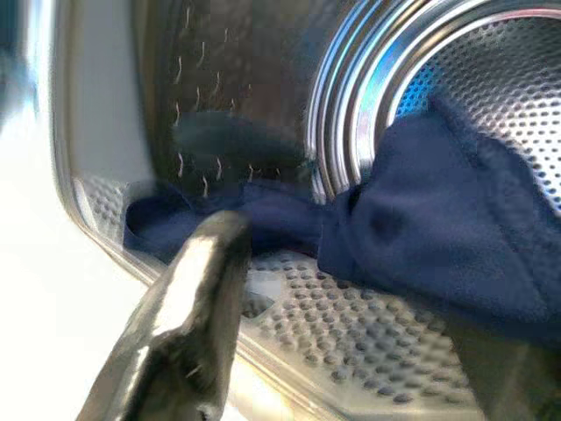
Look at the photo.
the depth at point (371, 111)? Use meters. The depth is 0.624m.
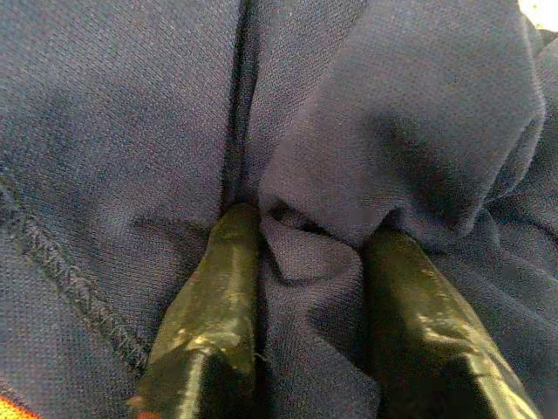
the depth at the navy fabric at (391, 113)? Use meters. The depth is 0.064m.
